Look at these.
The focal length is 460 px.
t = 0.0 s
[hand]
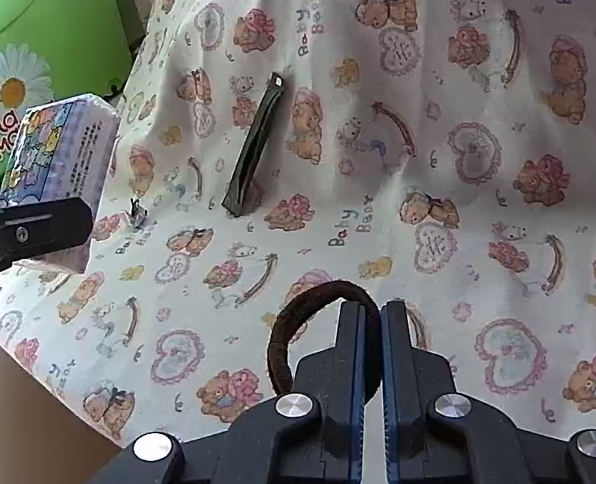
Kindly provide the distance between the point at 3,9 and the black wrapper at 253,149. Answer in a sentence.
I'd say 374 millimeters.
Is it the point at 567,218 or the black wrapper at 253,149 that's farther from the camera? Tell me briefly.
Looks like the black wrapper at 253,149.
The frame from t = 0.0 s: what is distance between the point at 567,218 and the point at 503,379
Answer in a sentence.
That's roughly 112 millimeters.
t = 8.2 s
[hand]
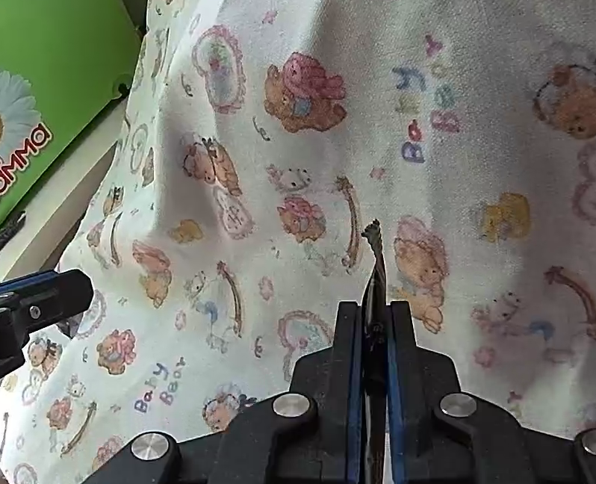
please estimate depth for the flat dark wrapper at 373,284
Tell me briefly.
Looks like 121 millimeters.
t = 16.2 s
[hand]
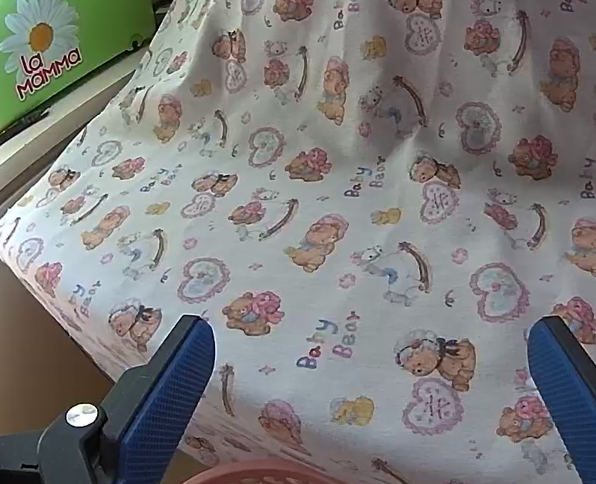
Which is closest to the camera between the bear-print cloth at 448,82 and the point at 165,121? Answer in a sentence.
The nearer one is the bear-print cloth at 448,82.
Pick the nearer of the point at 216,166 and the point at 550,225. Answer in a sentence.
The point at 550,225 is in front.
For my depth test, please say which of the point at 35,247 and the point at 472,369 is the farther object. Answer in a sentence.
My answer is the point at 35,247.
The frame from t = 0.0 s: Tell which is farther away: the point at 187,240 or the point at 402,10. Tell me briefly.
Looks like the point at 187,240.
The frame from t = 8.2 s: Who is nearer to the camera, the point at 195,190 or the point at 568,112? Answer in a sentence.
The point at 568,112 is closest.
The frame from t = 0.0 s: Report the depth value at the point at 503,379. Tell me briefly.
Maybe 173 millimeters.
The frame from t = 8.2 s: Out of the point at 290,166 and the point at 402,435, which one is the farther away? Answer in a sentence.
The point at 290,166 is further.
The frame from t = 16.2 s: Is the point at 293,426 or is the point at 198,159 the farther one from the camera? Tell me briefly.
the point at 198,159
